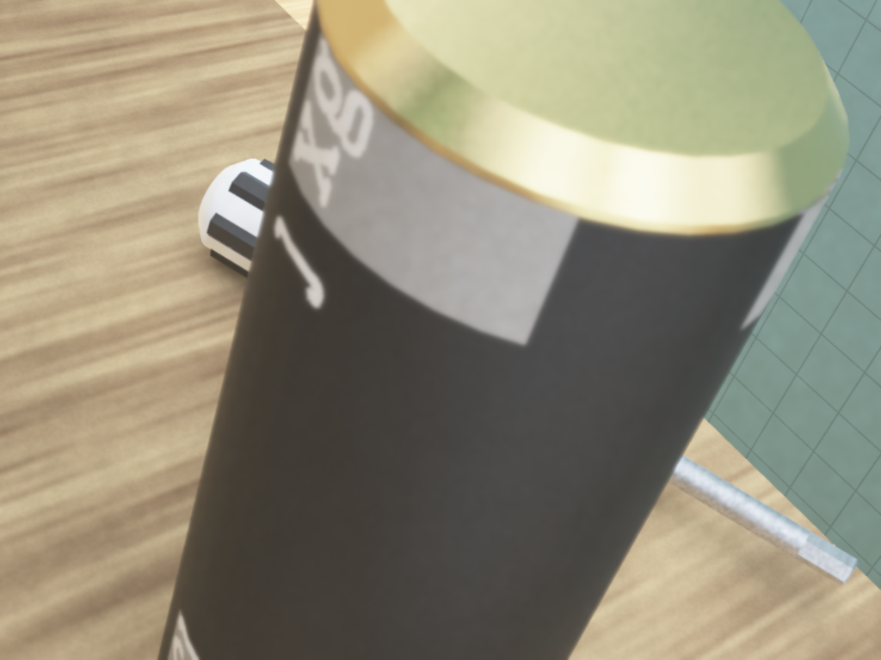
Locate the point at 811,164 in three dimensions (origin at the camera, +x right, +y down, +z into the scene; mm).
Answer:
(33, -15, 130)

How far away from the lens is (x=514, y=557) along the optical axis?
151 mm

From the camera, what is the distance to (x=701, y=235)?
0.123m

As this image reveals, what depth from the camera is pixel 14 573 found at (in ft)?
0.766

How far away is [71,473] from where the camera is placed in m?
0.251

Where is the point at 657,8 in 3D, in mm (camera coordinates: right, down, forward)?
(21, -31, 140)

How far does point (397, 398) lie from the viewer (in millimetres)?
138

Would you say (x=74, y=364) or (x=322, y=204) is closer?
(x=322, y=204)

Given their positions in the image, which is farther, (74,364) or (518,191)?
(74,364)

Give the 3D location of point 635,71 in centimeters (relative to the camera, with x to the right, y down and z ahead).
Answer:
(1.7, -2.3, 13.0)

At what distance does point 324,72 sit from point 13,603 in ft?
0.433

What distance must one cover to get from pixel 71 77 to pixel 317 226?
216mm

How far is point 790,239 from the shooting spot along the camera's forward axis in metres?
0.132

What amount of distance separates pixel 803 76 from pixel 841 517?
56.2cm

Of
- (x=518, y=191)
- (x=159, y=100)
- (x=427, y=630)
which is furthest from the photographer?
(x=159, y=100)

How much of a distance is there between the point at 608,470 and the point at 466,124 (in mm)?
42

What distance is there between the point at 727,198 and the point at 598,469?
0.110ft

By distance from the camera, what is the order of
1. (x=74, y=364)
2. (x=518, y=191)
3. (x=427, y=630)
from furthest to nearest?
(x=74, y=364) > (x=427, y=630) > (x=518, y=191)

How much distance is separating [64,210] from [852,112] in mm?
398

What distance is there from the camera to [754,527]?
0.270m

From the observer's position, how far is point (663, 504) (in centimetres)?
28.4

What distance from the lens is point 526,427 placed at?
5.40 inches

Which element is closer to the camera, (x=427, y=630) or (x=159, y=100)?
(x=427, y=630)
